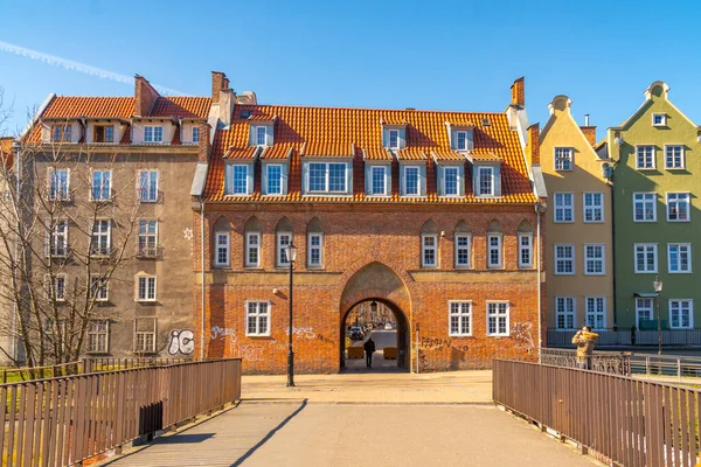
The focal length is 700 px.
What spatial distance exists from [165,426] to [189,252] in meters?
22.4

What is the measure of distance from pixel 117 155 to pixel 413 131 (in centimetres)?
1507

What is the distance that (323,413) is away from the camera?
17.5m

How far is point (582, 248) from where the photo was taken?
37469 millimetres

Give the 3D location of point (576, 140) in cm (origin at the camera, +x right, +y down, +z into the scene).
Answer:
(1226, -504, 3809)

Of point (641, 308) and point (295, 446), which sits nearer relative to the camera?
point (295, 446)

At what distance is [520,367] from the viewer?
1622cm

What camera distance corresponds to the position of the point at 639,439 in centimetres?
925

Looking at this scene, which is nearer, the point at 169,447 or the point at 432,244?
the point at 169,447

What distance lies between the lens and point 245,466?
33.8ft

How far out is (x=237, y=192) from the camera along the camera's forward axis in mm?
32625

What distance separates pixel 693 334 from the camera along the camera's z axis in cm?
3678

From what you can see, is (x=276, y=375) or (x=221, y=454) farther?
(x=276, y=375)

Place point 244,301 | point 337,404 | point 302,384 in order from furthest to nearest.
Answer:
point 244,301 → point 302,384 → point 337,404

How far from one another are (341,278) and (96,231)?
13171 millimetres

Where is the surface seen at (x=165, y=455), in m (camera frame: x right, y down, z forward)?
(-2.94, 3.53, 11.16)

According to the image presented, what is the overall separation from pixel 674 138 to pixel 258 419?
31440mm

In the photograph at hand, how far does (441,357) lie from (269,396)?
12109 millimetres

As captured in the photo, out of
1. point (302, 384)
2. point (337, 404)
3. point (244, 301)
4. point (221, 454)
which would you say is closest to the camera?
point (221, 454)

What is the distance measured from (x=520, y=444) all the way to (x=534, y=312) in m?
20.9

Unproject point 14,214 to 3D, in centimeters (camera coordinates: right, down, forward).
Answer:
(-1148, -66, 2402)

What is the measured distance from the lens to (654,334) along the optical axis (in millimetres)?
36625

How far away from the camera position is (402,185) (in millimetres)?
33062
